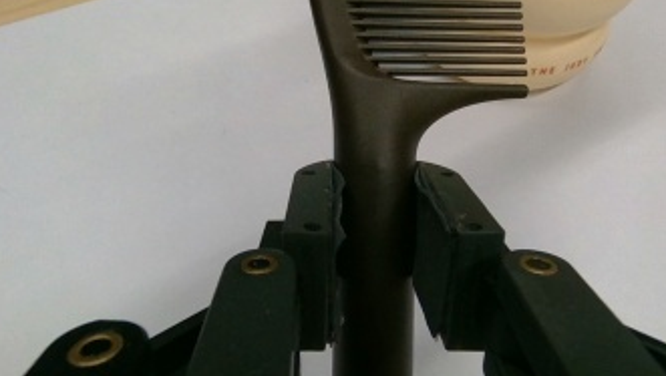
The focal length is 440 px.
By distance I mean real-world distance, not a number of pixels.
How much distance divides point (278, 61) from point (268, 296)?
193 millimetres

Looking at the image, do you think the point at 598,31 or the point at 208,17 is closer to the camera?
the point at 598,31

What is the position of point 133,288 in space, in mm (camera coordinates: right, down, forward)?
(-76, 39, 167)

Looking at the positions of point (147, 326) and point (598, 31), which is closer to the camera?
point (147, 326)

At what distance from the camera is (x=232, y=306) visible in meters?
0.06

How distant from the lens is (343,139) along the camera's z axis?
98 millimetres

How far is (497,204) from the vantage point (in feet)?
0.61

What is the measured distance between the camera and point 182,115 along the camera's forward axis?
21.5 cm

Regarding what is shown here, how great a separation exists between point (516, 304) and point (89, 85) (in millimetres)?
234

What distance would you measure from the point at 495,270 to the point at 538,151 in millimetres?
148

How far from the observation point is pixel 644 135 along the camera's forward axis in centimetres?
20.9

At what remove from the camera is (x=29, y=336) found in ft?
0.52

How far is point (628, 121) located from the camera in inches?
8.42

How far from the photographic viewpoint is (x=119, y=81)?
0.23 metres

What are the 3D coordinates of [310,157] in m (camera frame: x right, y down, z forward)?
(-0.010, -0.014, 0.202)

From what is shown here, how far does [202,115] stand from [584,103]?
19.3cm

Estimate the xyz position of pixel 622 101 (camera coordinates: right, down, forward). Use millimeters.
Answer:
(150, -45, 221)

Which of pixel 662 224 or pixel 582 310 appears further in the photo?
pixel 662 224

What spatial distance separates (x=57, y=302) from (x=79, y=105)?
103mm

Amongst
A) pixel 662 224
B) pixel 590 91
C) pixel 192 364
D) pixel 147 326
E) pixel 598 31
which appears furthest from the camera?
pixel 590 91

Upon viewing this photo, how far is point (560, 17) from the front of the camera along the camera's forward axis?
180 millimetres

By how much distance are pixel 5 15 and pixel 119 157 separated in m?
0.18

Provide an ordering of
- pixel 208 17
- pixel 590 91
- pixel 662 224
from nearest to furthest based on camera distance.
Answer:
pixel 662 224 → pixel 590 91 → pixel 208 17
